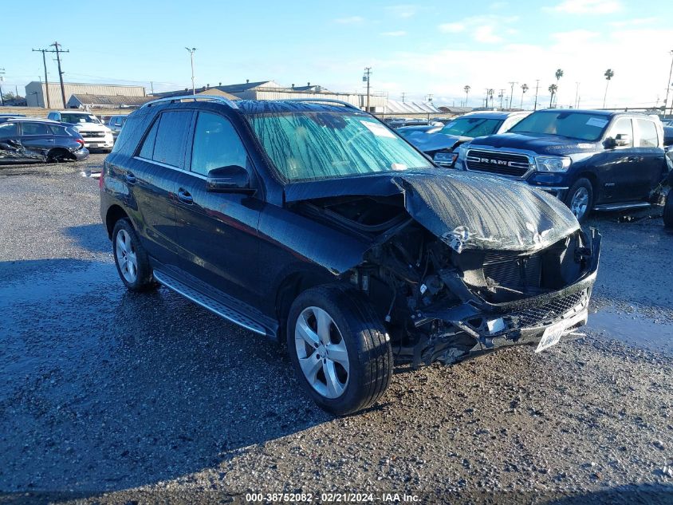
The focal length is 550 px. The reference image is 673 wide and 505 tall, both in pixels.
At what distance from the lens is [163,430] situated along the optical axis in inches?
127

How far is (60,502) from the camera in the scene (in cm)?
264

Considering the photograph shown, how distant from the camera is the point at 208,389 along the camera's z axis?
3.70 meters

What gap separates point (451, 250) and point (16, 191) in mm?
12697

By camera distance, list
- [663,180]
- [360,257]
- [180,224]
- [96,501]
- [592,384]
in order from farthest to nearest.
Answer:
[663,180]
[180,224]
[592,384]
[360,257]
[96,501]

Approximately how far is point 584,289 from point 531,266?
36 cm

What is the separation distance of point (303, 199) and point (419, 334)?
3.80 ft

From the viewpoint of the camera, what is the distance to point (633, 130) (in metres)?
10.1

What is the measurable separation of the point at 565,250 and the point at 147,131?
3.88 m

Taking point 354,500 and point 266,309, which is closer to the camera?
point 354,500

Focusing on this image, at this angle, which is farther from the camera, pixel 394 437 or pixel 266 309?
pixel 266 309

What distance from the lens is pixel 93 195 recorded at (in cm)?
1251

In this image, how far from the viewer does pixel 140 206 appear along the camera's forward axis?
5.18m

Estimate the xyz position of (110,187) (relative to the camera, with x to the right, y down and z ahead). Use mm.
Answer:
(-2378, -680, 5787)

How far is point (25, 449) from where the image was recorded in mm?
3058

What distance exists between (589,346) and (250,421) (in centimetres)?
277

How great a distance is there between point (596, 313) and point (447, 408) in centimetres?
241

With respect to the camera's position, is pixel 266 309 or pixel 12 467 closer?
pixel 12 467

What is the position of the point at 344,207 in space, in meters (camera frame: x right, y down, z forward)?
(0.05, -0.30, 3.63)

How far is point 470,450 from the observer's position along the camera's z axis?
3058 millimetres

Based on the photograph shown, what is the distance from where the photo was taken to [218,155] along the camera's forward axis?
14.0ft

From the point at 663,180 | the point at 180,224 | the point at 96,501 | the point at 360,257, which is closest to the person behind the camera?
the point at 96,501

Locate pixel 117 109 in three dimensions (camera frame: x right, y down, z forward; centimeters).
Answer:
(-2941, -1918, 7390)
